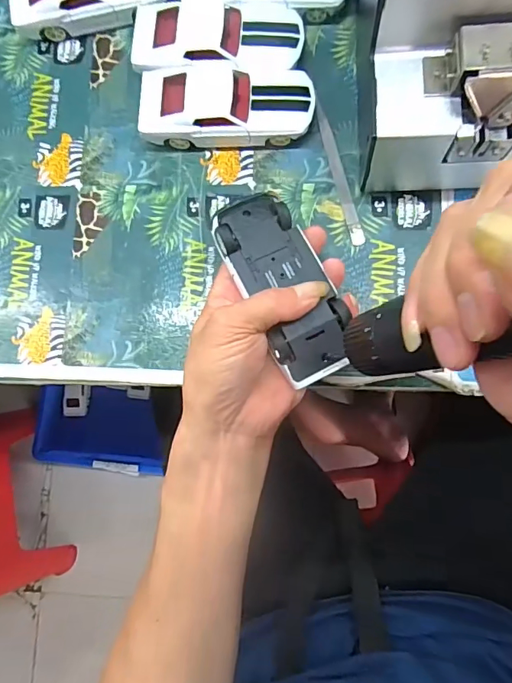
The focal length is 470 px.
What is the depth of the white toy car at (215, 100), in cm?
35.5
